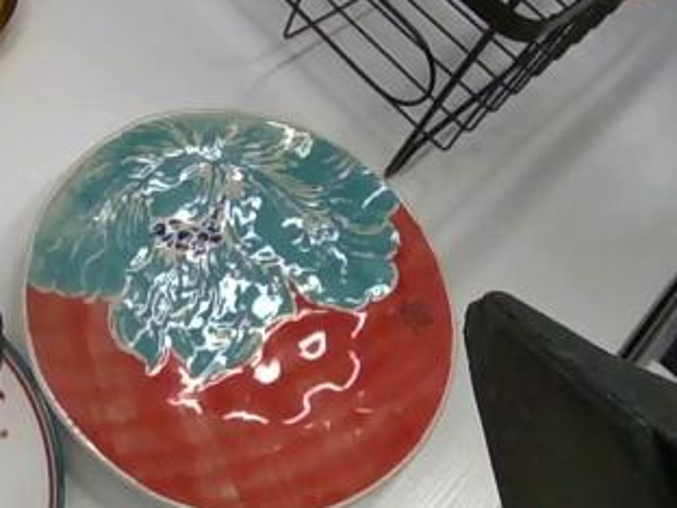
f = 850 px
How much distance separates the camera from the point at (x=517, y=129) (cm)? Answer: Estimated at 56.7 centimetres.
How much distance separates the camera from the point at (x=90, y=140) (cm)? Answer: Estimated at 44.5 centimetres.
How much distance separates the camera from the point at (x=539, y=435) (cm)? Answer: Estimated at 11.8 centimetres.
How much distance separates the camera from the point at (x=37, y=391) (cm)? Answer: Estimated at 35.6 centimetres.
How much distance separates the camera from the point at (x=337, y=420) (cm)? Answer: Estimated at 40.7 centimetres.
How much distance separates the camera from the point at (x=287, y=81) (cm)? Answer: Estimated at 51.3 centimetres.
what is distance of the point at (x=116, y=402) to the camera
Measure in cm. Answer: 37.2 centimetres or so.
What distance is there between the point at (x=90, y=140) and the point at (x=539, y=435) (cm)? Answer: That's roughly 37.4 centimetres.
